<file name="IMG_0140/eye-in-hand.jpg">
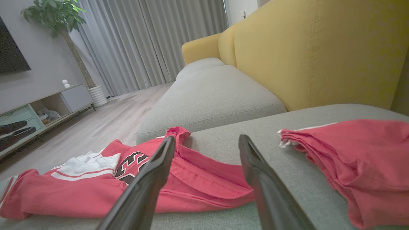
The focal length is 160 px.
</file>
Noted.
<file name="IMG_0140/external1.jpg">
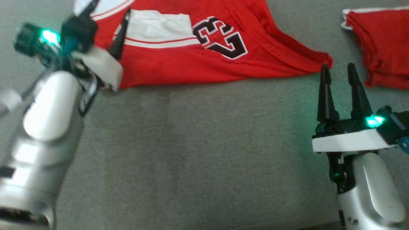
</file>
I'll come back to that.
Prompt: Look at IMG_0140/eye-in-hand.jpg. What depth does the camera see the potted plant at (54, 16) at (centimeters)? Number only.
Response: 223.2

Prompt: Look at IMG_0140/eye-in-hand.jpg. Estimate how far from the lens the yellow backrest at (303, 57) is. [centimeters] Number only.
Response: 43.9

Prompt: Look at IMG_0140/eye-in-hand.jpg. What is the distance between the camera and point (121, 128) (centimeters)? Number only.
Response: 162.8

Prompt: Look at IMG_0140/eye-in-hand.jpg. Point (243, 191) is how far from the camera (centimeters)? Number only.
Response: 17.9

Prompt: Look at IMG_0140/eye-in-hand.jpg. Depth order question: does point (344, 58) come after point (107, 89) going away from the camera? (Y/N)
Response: N

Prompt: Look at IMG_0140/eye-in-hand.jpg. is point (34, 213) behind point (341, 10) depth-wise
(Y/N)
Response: N

